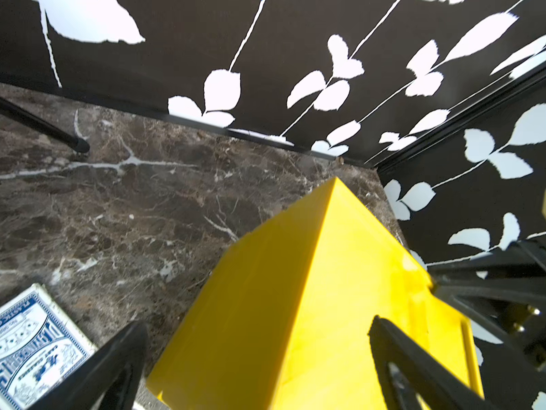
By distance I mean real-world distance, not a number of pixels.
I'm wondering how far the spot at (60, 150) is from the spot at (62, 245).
Around 12.2 cm.
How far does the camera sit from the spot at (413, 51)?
Around 44.9 cm.
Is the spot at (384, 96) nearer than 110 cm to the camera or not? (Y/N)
Y.
